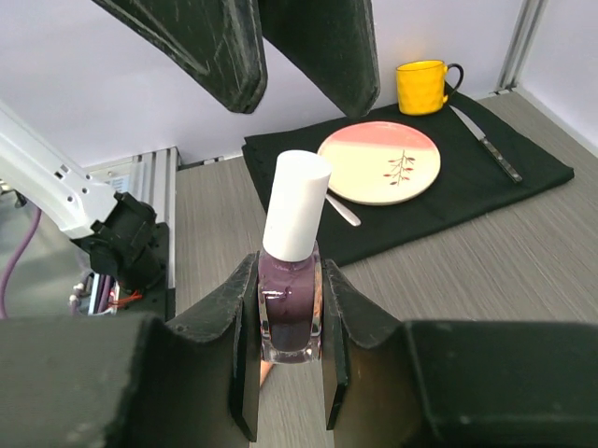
**I want to know how far the point at (248, 170) is from the camera. I need it in mm. Just the number.**
682

**Of the point at (424, 281) and the point at (162, 189), which one is farther from the camera?**
point at (162, 189)

**Give the depth of the point at (165, 94) relative to the camera. I need it in mm. Just the number.**
665

**Does the camera see the point at (322, 326) from a shorter distance than the point at (380, 170)?**
Yes

**How far do you reckon the point at (322, 326) is from the point at (380, 170), in mm? Just the number.**
527

**Give the depth of the point at (178, 53) relative to the camera. I need it in mm. Just the number.**
98

**The point at (178, 53) from the point at (165, 94), distance, in mm? Just the number.**
634

